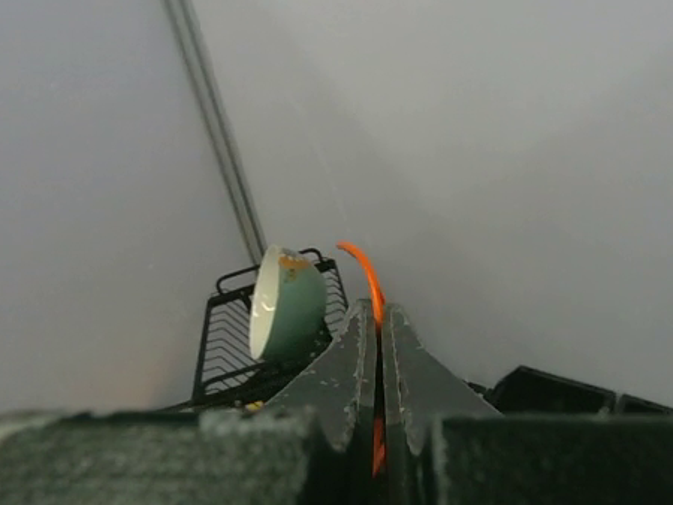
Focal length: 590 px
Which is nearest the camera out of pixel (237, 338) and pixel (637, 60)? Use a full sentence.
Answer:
Comparing pixel (237, 338) with pixel (637, 60), the nearer to the camera is pixel (637, 60).
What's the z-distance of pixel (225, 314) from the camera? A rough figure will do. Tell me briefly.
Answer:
The camera depth at pixel (225, 314) is 43 inches.
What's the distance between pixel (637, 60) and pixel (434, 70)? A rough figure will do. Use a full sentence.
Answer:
The vector from pixel (637, 60) to pixel (434, 70) has a length of 9 inches.
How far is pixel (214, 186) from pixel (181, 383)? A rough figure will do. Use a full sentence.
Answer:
Pixel (181, 383) lies at a distance from pixel (214, 186) of about 14 inches.
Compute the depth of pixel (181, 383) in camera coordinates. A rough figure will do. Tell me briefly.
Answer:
Pixel (181, 383) has a depth from the camera of 41 inches.
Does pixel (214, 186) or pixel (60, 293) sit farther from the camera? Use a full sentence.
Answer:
Of pixel (214, 186) and pixel (60, 293), the camera is farther from pixel (214, 186).
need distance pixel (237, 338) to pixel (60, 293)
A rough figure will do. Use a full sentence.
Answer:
The direct distance between pixel (237, 338) and pixel (60, 293) works out to 13 inches.
